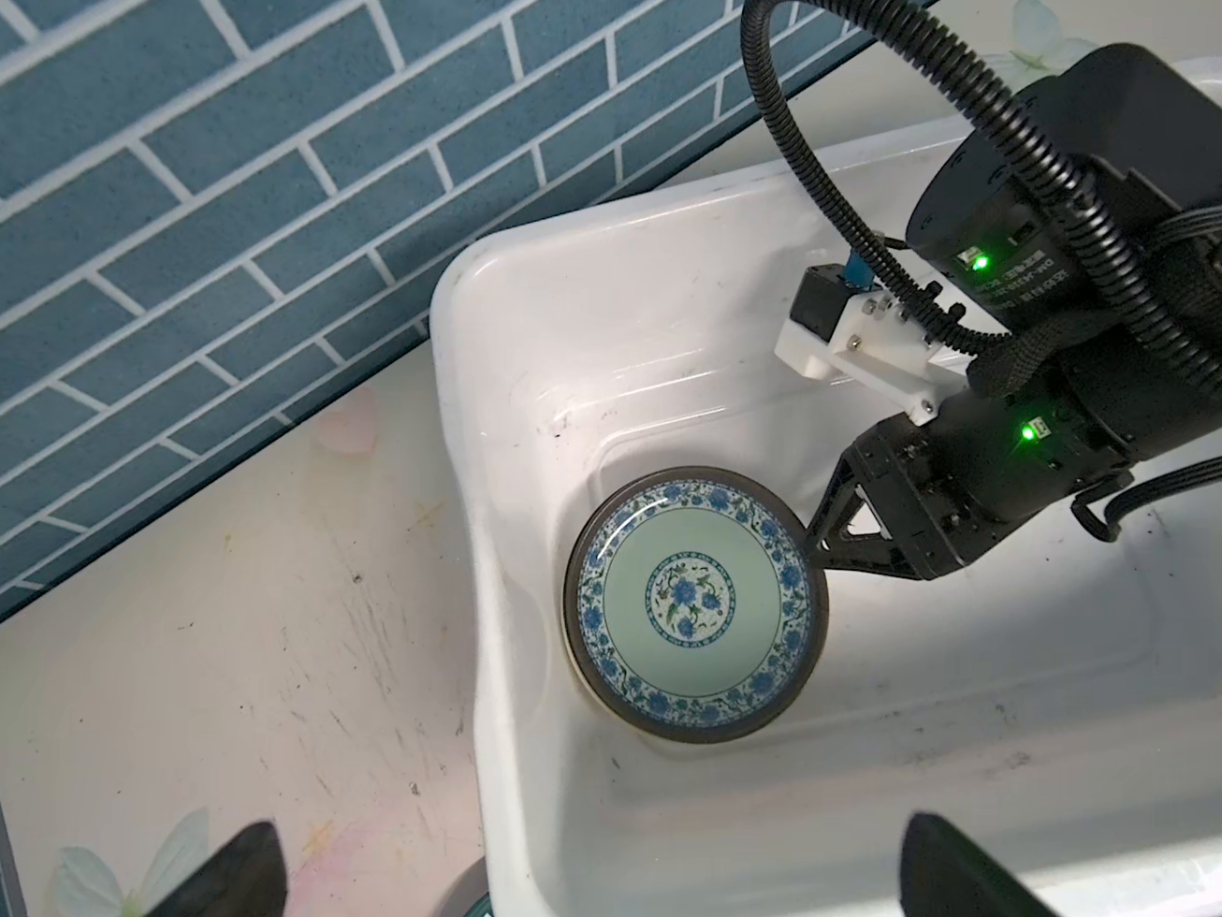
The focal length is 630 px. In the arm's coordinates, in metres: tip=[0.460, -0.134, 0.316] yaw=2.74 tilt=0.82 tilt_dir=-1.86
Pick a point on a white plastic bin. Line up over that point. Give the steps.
White plastic bin: at (1171, 708)
Where the gripper would land: (640, 760)
Offset right in the picture ≈ 0.296 m
Offset up in the picture ≈ 0.026 m
Picture right, in the arm's axes = (cos(yaw), sin(yaw)) = (cos(2.74), sin(2.74)) = (-0.920, 0.391)
Picture up, in the arm's axes = (-sin(yaw), cos(yaw)) = (-0.391, -0.920)
Move = offset right × picture right + offset up × picture up = 0.296 × (-0.920, 0.391) + 0.026 × (-0.391, -0.920) = (-0.282, 0.092) m
Target = tip + move = (0.460, -0.134) + (-0.282, 0.092) = (0.178, -0.042) m
Distance to move = √((-0.282)² + 0.092²) = 0.297 m
Lined up before the move (within 0.02 m)? 0.297 ≥ 0.02, so no
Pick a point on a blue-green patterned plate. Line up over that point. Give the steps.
Blue-green patterned plate: at (691, 584)
Where the gripper would land: (640, 760)
Offset right in the picture ≈ 0.035 m
Offset up in the picture ≈ 0.094 m
Picture right, in the arm's axes = (cos(yaw), sin(yaw)) = (cos(2.74), sin(2.74)) = (-0.920, 0.391)
Picture up, in the arm's axes = (-sin(yaw), cos(yaw)) = (-0.391, -0.920)
Move = offset right × picture right + offset up × picture up = 0.035 × (-0.920, 0.391) + 0.094 × (-0.391, -0.920) = (-0.069, -0.073) m
Target = tip + move = (0.460, -0.134) + (-0.069, -0.073) = (0.391, -0.207) m
Distance to move = √((-0.069)² + (-0.073)²) = 0.100 m
Lined up before the move (within 0.02 m)? 0.100 ≥ 0.02, so no
